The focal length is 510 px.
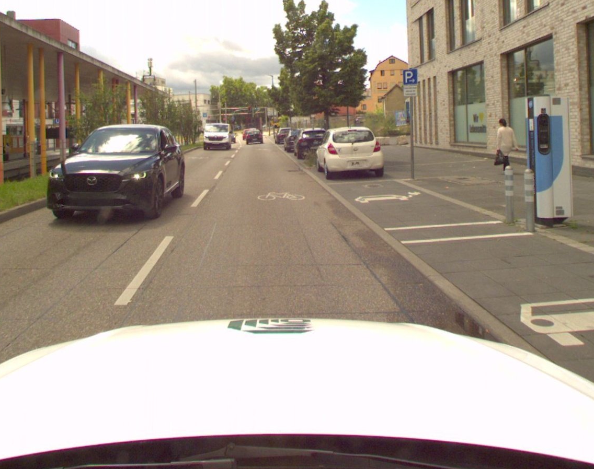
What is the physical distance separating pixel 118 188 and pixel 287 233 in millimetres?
3052

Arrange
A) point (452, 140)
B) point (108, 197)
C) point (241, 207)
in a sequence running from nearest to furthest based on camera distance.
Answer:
point (108, 197) → point (241, 207) → point (452, 140)

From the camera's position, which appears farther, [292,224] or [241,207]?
[241,207]

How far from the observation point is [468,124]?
70.5ft

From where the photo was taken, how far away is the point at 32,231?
25.3ft

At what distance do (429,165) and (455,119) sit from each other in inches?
260

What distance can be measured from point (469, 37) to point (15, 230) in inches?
746

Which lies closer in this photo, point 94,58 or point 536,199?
point 536,199

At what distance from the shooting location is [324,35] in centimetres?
1818

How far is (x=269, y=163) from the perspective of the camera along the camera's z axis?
22.0 m

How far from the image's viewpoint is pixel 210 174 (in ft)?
56.4

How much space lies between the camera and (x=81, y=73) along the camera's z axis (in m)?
29.3

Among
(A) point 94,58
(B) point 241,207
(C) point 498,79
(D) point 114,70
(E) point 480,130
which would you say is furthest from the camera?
(D) point 114,70

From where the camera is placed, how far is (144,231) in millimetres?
7785

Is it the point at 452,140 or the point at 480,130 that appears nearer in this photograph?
the point at 480,130

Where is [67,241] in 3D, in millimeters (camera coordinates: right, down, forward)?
(-3233, 83, 7061)

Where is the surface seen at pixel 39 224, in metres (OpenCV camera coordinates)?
(-4.27, -0.15, 8.26)

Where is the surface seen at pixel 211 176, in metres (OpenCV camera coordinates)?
(-2.86, -1.91, 16.56)

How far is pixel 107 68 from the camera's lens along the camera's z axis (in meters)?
28.3

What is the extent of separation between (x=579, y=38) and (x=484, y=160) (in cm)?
638

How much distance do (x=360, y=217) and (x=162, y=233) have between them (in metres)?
3.32

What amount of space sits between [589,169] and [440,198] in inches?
188

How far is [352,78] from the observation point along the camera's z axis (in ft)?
61.0
